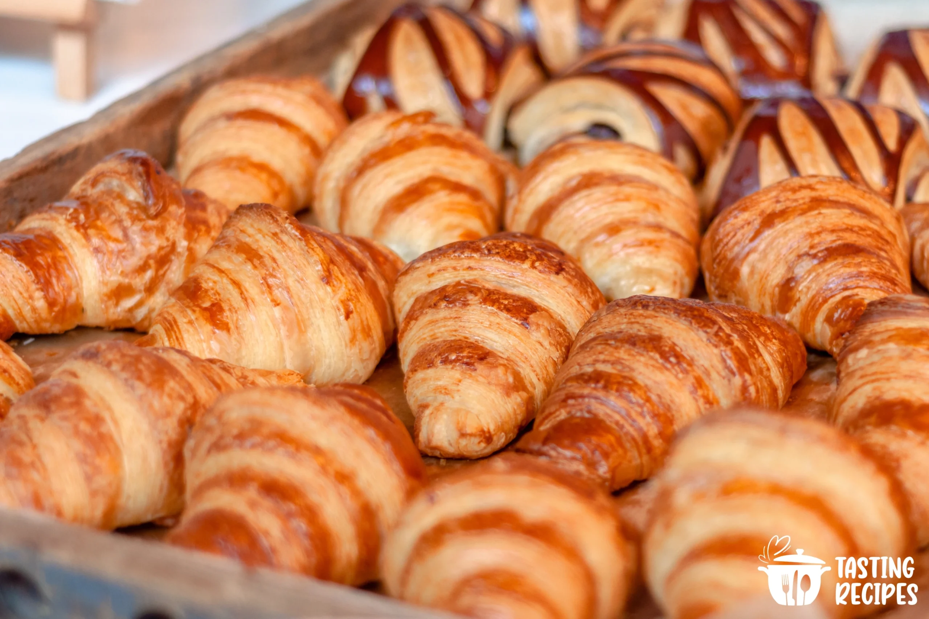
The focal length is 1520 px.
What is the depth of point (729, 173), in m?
0.71
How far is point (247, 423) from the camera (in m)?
0.49
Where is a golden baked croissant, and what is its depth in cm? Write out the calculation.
Location: (659, 382)
Edge pixels: (516, 444), (787, 327)
Apparent span = sqrt((787 - 516)**2 + (444 - 327)**2) = 295 px
Actual span ~ 10.5 cm
Distance from the camera = focal length * actual span / apparent span = 1520 * 10.5 / 295 = 54.1 cm
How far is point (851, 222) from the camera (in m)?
0.64
